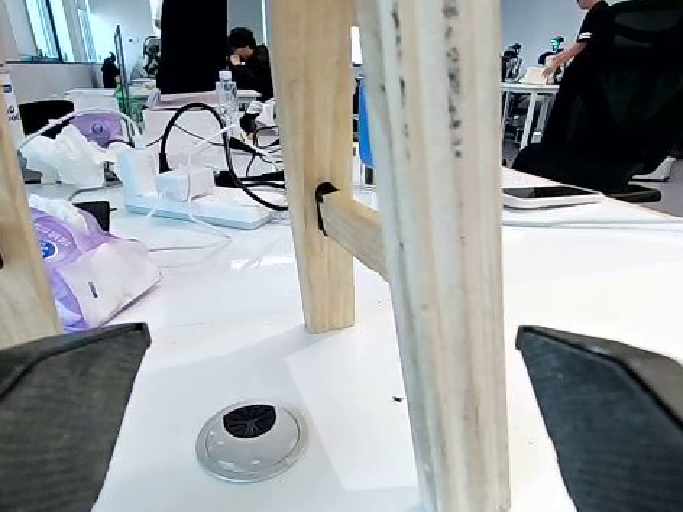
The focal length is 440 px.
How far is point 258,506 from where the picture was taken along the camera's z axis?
0.601 ft

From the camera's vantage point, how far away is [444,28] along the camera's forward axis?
0.12m

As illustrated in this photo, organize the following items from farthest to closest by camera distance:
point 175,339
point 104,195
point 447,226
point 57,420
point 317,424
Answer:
point 104,195 → point 175,339 → point 317,424 → point 447,226 → point 57,420

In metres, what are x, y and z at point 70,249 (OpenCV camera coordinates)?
(-0.203, -0.005, 0.324)

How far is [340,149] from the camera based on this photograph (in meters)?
0.26

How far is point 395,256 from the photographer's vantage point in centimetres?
14.4

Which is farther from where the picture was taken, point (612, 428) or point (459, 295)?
point (459, 295)

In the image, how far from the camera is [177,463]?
0.20 m

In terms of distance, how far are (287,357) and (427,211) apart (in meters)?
0.19

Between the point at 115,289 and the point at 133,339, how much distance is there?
289 millimetres

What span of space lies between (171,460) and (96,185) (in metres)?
0.63

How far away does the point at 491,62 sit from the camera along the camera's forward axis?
0.408ft

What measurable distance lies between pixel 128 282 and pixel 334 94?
229 millimetres

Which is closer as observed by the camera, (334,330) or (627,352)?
(627,352)

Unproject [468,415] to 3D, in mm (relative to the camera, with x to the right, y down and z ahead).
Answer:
(47, 59, 158)

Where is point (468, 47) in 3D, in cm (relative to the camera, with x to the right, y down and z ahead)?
(3.3, -5.3, 12.1)

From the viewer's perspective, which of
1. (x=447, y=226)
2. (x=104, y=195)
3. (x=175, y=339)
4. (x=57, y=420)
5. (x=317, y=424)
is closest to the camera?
(x=57, y=420)

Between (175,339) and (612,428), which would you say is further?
(175,339)

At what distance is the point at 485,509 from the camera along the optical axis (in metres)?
0.17

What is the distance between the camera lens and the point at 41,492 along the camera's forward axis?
5.7 centimetres

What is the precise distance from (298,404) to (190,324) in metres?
0.13

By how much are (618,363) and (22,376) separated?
3.40 inches

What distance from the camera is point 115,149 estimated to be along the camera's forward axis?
706mm
